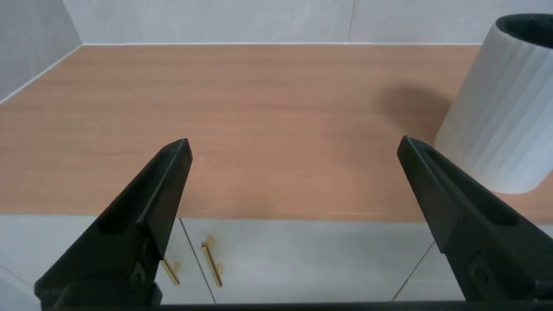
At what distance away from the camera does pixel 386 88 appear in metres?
0.600

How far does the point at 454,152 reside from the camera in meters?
0.392

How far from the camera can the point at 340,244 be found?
41.8 centimetres

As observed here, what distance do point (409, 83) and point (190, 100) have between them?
476mm

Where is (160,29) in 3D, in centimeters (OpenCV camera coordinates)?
(-32.4, -35.6, 77.2)

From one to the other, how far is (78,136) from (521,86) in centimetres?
64.9

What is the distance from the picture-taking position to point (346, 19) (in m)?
0.739

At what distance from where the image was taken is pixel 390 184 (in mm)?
398

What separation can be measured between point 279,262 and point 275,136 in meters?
0.212

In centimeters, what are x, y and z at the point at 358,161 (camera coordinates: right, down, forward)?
(12.7, 0.6, 43.5)

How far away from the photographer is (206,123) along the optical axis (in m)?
0.512

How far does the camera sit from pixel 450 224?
9.5 centimetres

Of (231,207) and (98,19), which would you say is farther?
(98,19)

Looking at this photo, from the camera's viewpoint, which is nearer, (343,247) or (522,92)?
(522,92)

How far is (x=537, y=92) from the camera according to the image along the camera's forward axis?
289 millimetres

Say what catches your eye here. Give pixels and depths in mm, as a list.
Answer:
- holder [506, 103]: 313 mm

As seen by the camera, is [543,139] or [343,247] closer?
[543,139]

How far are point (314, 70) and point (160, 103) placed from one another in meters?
0.356
